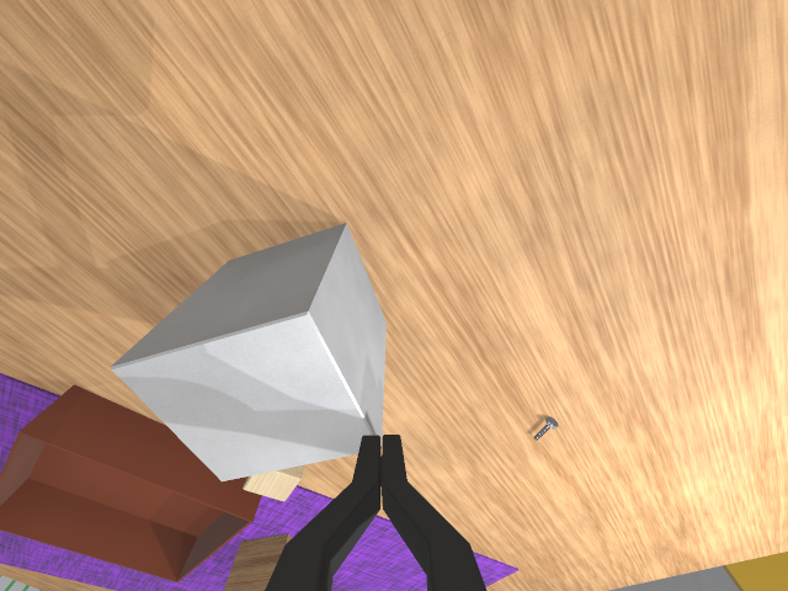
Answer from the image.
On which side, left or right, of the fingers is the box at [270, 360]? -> left
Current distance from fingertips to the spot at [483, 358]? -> ~13 centimeters
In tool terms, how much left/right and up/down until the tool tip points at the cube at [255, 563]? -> 14 centimeters left / 28 centimeters down
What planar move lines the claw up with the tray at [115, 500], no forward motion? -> 27 centimeters left / 21 centimeters down
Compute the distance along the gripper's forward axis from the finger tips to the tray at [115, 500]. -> ~10 centimeters
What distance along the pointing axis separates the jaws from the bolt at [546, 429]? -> ~9 centimeters
